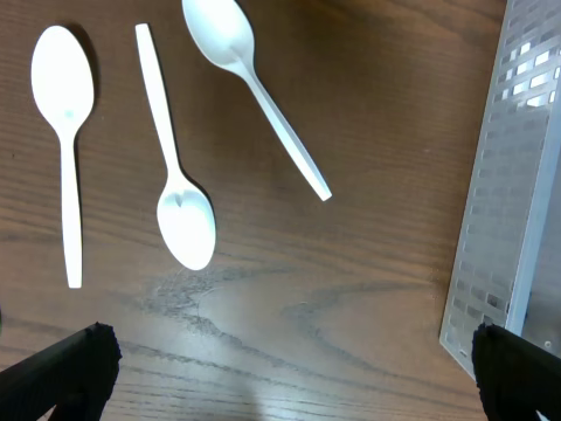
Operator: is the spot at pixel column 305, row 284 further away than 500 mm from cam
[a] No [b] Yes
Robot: a
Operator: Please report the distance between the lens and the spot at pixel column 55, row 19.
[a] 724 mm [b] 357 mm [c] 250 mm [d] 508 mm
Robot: c
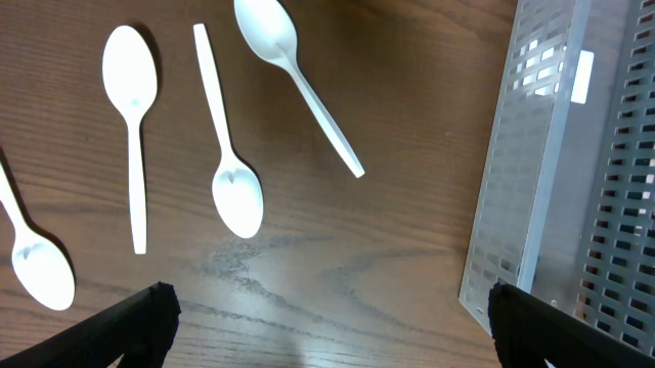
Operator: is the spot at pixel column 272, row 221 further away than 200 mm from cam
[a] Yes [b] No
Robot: a
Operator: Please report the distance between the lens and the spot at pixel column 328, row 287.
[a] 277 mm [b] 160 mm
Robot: a
